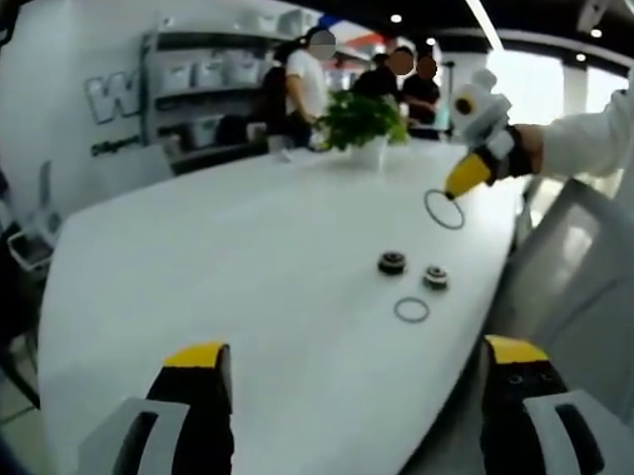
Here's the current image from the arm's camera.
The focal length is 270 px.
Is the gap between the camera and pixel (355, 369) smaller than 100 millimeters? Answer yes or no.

no

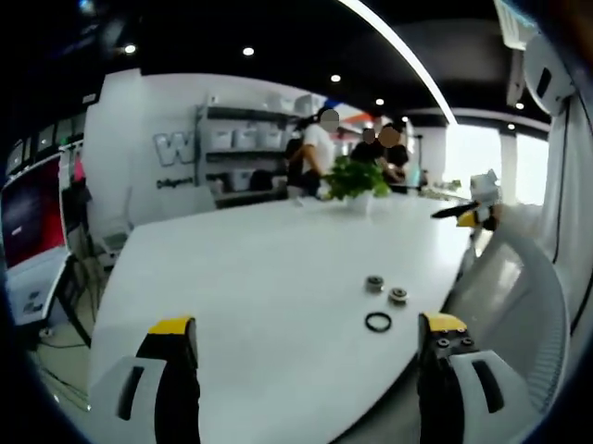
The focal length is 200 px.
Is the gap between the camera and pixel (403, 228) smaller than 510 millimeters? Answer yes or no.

no

